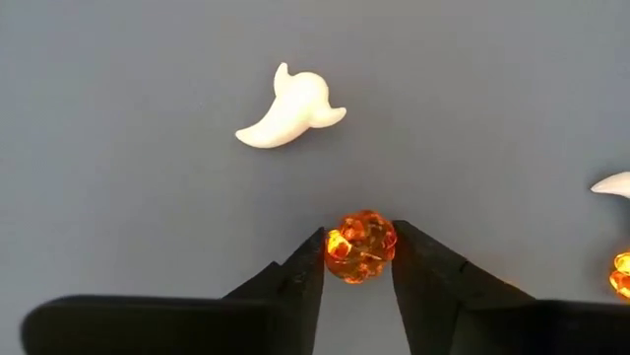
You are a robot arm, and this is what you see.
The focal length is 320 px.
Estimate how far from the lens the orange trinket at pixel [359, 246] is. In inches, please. 3.6 inches
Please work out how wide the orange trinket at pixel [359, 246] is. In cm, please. 2.3 centimeters
